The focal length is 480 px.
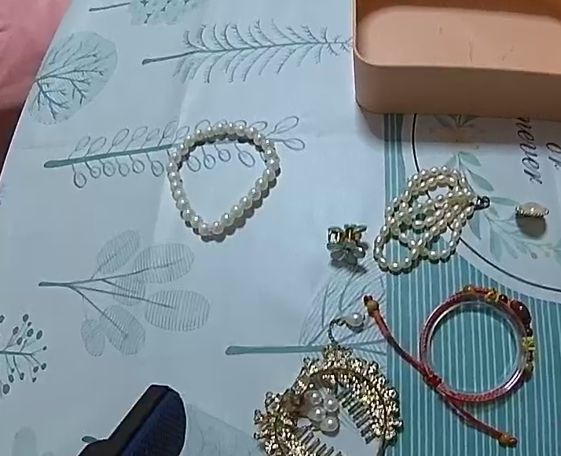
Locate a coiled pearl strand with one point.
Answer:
[426,218]

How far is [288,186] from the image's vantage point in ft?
0.941

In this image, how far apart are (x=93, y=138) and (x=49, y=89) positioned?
84mm

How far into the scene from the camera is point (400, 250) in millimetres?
260

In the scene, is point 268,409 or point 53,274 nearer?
point 268,409

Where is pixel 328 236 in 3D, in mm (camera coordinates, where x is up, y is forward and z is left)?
(-4, 259, -25)

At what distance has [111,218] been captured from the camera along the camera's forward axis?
29.9 cm

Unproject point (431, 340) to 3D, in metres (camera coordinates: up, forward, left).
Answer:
(-0.058, 0.238, -0.078)

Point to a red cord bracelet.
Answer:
(479, 351)

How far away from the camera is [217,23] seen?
357mm

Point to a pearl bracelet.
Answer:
(222, 179)

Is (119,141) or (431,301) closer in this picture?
(431,301)

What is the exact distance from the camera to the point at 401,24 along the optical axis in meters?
0.327

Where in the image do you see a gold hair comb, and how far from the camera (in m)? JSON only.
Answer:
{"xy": [330, 421], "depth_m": 0.226}

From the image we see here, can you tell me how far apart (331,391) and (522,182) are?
167 millimetres

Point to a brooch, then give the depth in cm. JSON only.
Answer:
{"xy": [346, 244], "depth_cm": 25.4}

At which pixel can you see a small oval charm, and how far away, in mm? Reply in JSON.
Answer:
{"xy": [530, 213], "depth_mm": 248}

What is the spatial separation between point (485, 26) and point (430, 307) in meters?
0.221

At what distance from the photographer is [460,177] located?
0.270 metres

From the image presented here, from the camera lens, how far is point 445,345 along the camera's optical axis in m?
0.235

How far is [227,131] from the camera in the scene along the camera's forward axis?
0.305m

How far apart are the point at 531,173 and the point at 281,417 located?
204 mm

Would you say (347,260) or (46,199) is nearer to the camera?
(347,260)
